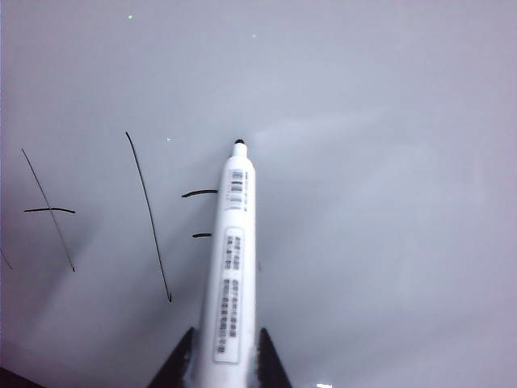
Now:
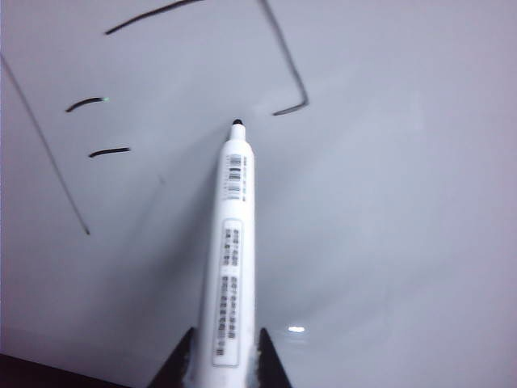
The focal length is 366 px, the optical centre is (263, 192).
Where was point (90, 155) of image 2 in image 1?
[193, 235]
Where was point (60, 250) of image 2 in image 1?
[138, 310]
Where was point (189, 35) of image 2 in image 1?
[321, 153]
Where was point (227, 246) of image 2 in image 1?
moved
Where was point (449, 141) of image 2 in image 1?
out of view
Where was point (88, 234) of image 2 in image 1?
[170, 301]
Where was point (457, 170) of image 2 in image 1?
out of view
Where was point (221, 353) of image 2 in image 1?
moved
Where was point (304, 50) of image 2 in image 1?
[439, 182]
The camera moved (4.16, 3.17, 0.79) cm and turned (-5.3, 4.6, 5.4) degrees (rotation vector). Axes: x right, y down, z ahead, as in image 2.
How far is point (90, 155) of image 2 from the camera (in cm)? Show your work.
Match in image 1: (193, 235)
Lens distortion: small
Corrected for the turn = (193, 235) rotated by (5.3, -4.6, -5.4) degrees = (166, 209)
Parallax in x = 166 - 90 = 76 px
Pixels from centre = 166 - 263 = -97 px
Depth = (focal length · move right - pixels from centre · move ahead) / parallax = (366 · 4.16 - (-97) · 0.79) / 76 = (1522.56 - (-76.63)) / 76 = 1599.19 / 76 = 21.0 cm
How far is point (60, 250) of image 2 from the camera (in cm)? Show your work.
Match in image 1: (138, 310)
Lens distortion: small
Corrected for the turn = (138, 310) rotated by (5.3, -4.6, -5.4) degrees = (118, 289)
Parallax in x = 118 - 60 = 58 px
Pixels from centre = 118 - 263 = -145 px
Depth = (focal length · move right - pixels from centre · move ahead) / parallax = (366 · 4.16 - (-145) · 0.79) / 58 = (1522.56 - (-114.55)) / 58 = 1637.11 / 58 = 28.2 cm
